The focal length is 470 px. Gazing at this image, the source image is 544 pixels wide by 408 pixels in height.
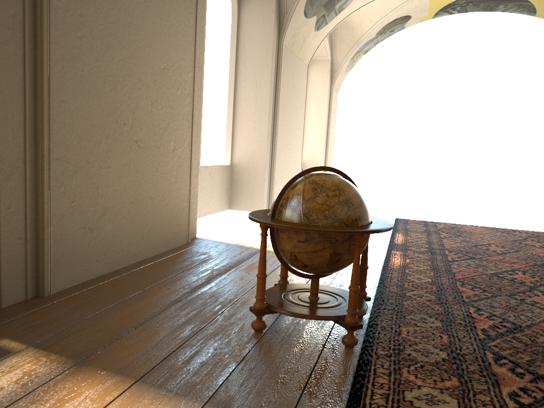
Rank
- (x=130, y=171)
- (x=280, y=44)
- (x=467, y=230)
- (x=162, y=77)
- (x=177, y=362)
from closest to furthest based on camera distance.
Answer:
(x=177, y=362) → (x=130, y=171) → (x=162, y=77) → (x=467, y=230) → (x=280, y=44)

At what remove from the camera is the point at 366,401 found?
2.95m

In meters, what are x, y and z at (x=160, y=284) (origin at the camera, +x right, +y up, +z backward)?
(-1.25, -0.79, -5.25)

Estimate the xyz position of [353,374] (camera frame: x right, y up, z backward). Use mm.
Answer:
(583, -1153, -3365)

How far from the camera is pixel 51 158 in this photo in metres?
4.51

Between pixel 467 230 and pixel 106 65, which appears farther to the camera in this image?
pixel 467 230

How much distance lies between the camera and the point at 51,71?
4405 millimetres

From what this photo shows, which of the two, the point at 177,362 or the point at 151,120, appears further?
the point at 151,120

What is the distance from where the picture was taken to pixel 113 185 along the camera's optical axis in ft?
18.1

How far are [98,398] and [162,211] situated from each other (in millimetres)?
4024

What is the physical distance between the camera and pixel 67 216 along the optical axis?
4.81m

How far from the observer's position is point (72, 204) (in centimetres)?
487

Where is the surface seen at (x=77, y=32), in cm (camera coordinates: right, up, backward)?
(-194, 181, -471)

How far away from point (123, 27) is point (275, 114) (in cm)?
663

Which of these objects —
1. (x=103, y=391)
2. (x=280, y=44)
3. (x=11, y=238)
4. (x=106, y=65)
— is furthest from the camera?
(x=280, y=44)

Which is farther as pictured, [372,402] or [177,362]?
[177,362]

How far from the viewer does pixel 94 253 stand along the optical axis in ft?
17.4

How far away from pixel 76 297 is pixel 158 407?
7.41 feet

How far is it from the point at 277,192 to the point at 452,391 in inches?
375

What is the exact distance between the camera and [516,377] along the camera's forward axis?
3421 millimetres

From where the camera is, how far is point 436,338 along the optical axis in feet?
13.4

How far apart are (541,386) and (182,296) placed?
3242 mm

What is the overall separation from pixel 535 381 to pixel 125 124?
485 centimetres
